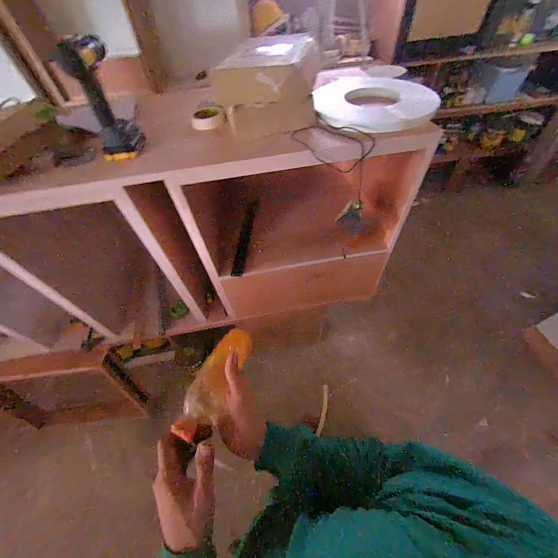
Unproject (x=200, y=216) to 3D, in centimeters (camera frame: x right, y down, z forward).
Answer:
(-22.5, -18.0, 71.0)

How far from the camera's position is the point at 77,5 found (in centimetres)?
143.0

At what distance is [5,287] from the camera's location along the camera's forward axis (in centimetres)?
75.8

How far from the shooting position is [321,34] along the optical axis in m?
1.529

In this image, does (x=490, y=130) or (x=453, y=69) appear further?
(x=490, y=130)

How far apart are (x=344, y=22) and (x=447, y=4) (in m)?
0.612

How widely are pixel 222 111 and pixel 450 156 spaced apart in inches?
83.11

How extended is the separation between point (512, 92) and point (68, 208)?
2621 millimetres

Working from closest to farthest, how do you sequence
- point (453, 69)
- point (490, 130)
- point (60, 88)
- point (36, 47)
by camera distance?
point (36, 47) < point (60, 88) < point (453, 69) < point (490, 130)

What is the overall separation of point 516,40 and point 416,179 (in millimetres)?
1746

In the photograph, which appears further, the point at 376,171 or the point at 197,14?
the point at 197,14

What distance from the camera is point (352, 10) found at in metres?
1.410

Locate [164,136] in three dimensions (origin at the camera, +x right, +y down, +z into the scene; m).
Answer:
(-0.488, -0.606, 1.050)

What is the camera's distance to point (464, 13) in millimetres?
1453

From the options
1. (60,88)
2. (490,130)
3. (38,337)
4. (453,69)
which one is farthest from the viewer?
(490,130)

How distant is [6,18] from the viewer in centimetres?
120.7

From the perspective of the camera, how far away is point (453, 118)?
1.869 metres

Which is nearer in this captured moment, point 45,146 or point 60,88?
point 45,146

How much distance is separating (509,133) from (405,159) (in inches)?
75.10

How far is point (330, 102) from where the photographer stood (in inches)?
27.93

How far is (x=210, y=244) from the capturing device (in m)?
0.784

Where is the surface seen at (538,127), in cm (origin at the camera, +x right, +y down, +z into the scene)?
(180.6, -105.0, 171.5)

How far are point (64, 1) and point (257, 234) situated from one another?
6.193ft
